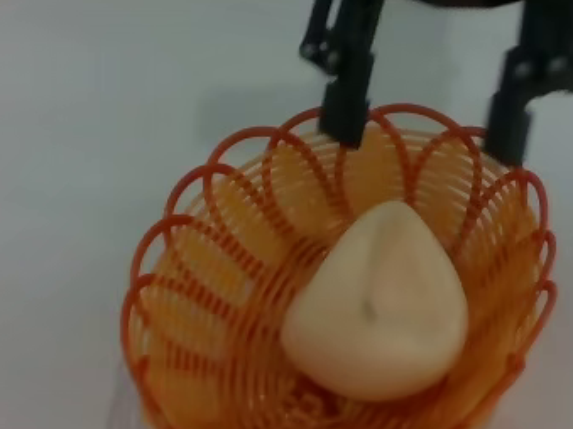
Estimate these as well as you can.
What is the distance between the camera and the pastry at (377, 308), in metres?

Depth: 0.334 m.

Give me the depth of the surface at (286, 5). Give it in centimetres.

Roughly 57.1 cm.

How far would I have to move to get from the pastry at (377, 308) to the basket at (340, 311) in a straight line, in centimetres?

Around 1.2 cm, point to point.

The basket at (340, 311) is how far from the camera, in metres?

It's about 0.336 m away.

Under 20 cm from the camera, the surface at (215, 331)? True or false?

False

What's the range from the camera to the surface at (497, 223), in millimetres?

Roughly 380 mm.

